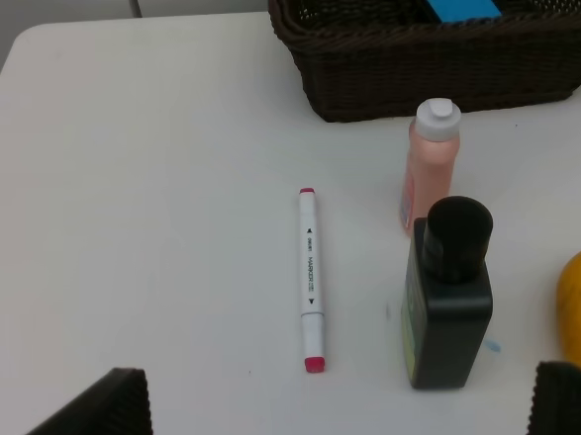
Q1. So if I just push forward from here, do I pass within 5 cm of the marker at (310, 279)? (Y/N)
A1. N.

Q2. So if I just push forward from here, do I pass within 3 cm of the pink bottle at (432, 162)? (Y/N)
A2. N.

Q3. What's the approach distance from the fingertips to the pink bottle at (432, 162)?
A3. 27.4 cm.

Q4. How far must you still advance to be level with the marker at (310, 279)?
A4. 27.0 cm.

